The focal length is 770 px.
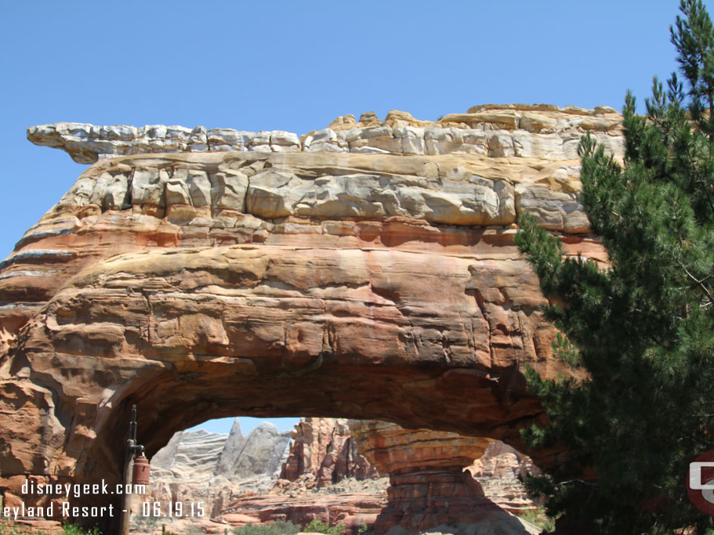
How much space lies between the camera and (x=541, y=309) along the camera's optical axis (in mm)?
13657

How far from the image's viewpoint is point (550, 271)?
38.8 ft

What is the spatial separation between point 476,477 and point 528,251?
30.3 metres

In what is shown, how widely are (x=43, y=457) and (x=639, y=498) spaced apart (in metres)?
8.89

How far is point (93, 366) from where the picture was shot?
1248cm

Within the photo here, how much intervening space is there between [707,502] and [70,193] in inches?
475

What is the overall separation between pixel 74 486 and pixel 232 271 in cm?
427

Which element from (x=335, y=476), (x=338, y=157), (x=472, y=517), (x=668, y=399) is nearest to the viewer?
(x=668, y=399)

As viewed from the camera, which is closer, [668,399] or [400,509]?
[668,399]

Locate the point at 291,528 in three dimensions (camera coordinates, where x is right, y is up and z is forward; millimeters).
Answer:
(-2762, -10951, 32263)

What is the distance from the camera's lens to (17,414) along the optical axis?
480 inches

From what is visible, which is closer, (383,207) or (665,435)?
(665,435)

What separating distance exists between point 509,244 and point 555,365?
8.24 ft

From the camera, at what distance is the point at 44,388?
12359mm

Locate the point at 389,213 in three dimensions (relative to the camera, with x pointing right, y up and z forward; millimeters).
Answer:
(608, 1024, 14544)

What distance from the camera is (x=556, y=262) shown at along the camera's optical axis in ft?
38.9

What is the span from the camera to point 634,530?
10771 millimetres

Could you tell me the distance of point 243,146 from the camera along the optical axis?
16.6 metres

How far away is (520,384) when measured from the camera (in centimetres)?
1361

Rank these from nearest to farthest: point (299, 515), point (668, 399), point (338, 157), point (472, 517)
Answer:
point (668, 399) < point (338, 157) < point (472, 517) < point (299, 515)

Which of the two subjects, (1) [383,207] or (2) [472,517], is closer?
(1) [383,207]

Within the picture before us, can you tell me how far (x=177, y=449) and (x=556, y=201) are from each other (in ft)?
217

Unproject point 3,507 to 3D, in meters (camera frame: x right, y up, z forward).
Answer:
(-5.41, -3.68, 11.79)
